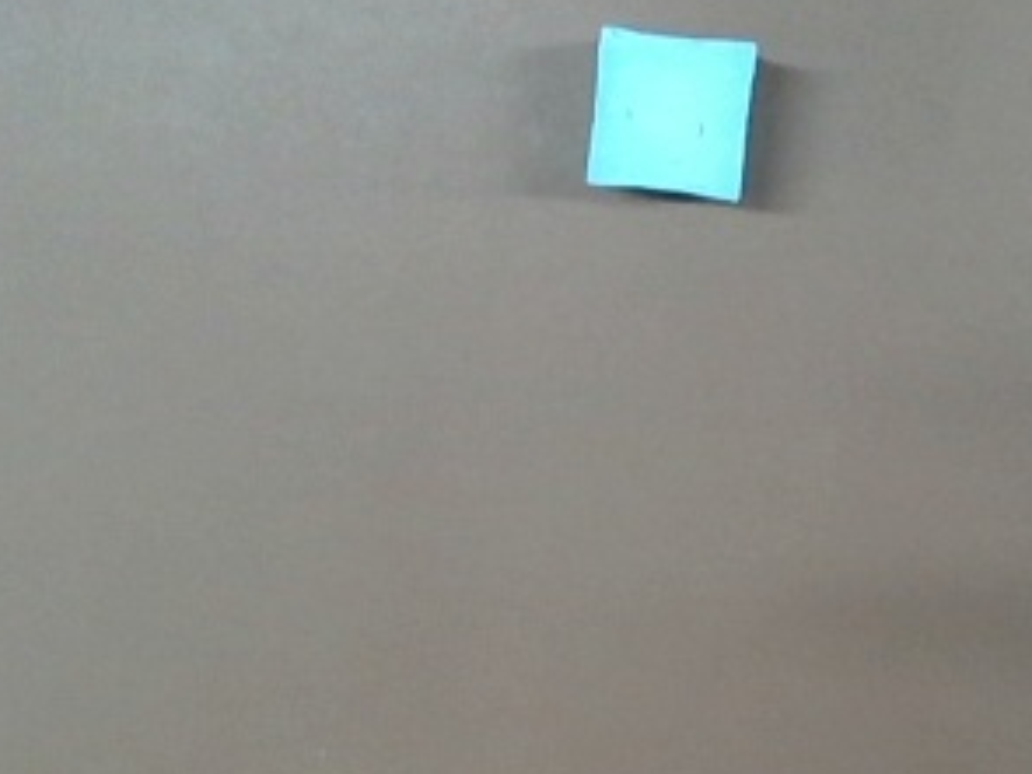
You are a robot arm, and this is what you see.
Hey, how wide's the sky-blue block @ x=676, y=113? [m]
Around 0.061 m, I'd say.
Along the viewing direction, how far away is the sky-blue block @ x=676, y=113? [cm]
It's about 52.4 cm away.
